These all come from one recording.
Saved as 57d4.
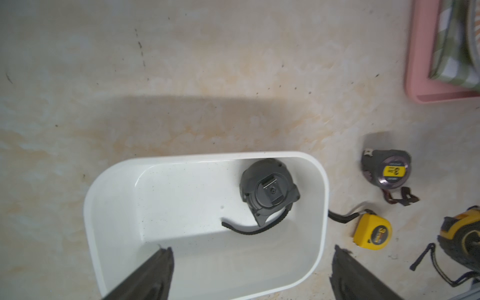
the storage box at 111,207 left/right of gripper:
Left
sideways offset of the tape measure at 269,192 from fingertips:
Right: 3cm
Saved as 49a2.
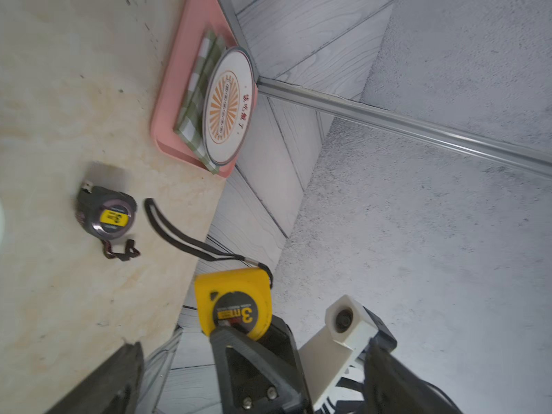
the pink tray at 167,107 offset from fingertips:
Left: 11cm; up: 7cm; forward: 30cm
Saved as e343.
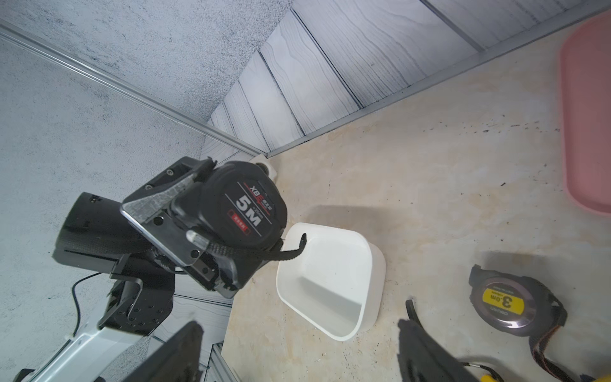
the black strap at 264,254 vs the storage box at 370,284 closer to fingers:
The black strap
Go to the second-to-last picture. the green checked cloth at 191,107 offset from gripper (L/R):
Left: 8cm
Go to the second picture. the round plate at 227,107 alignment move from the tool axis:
Left: 3cm; up: 7cm
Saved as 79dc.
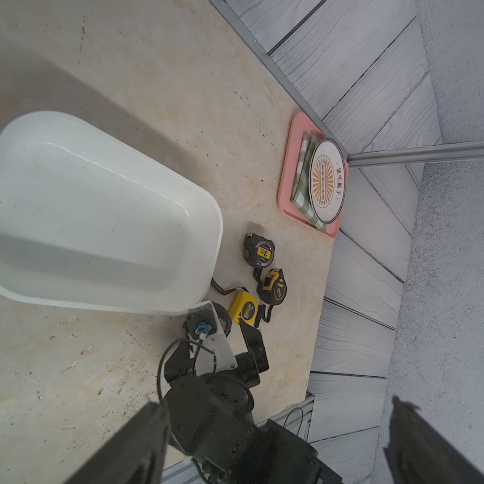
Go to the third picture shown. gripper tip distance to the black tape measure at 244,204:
8cm
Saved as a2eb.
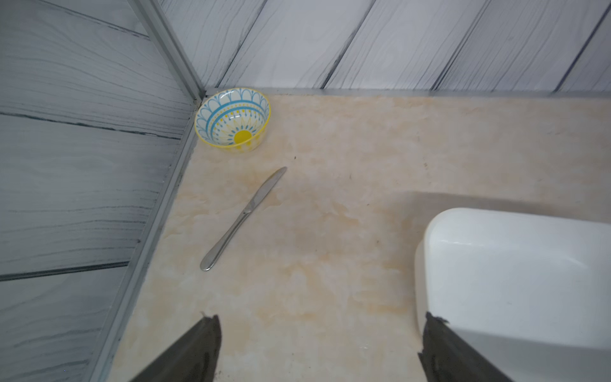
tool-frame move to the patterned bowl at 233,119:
Left: 15cm; up: 4cm; forward: 36cm
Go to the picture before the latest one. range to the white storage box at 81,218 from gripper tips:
33cm
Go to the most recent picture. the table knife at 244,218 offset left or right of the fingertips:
Left: 10cm
